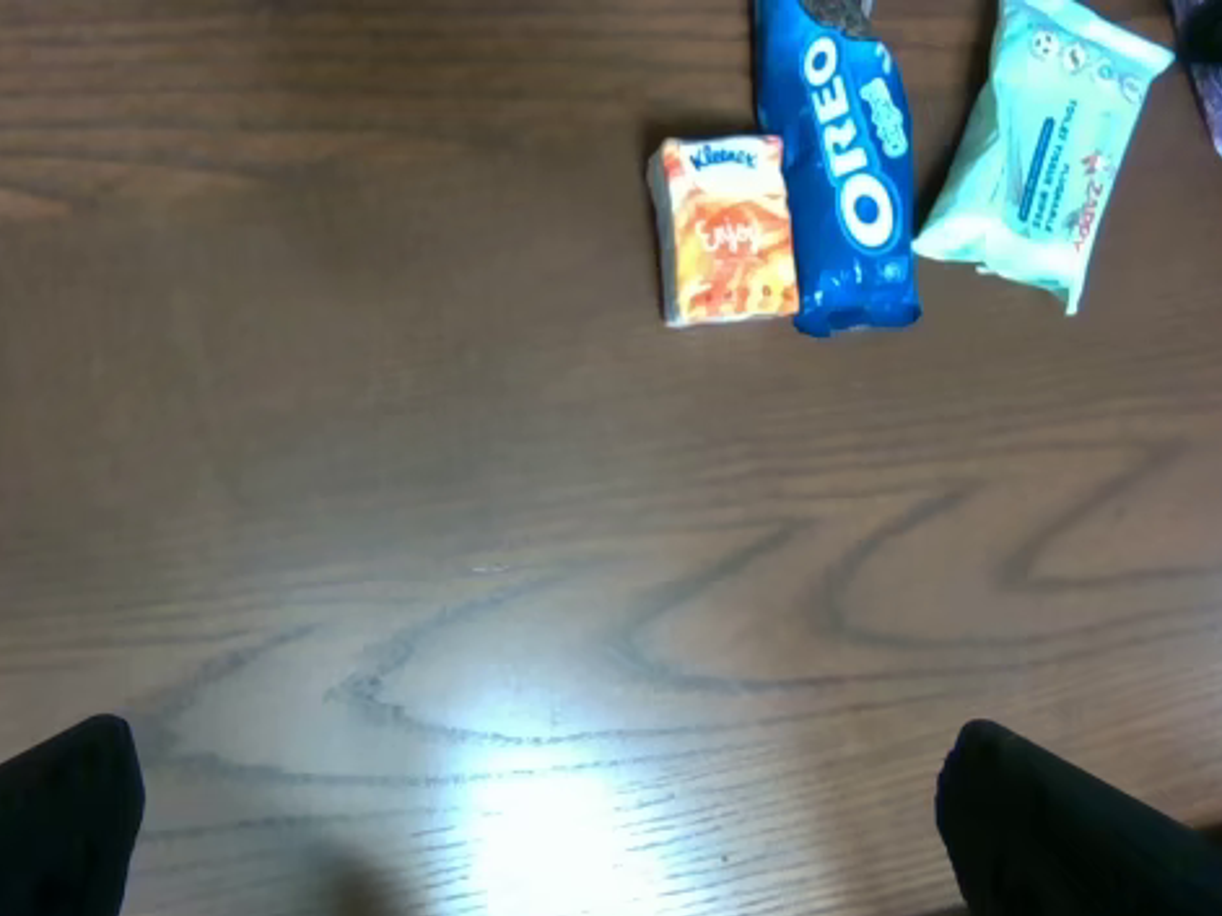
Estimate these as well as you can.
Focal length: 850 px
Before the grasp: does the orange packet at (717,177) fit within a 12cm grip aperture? yes
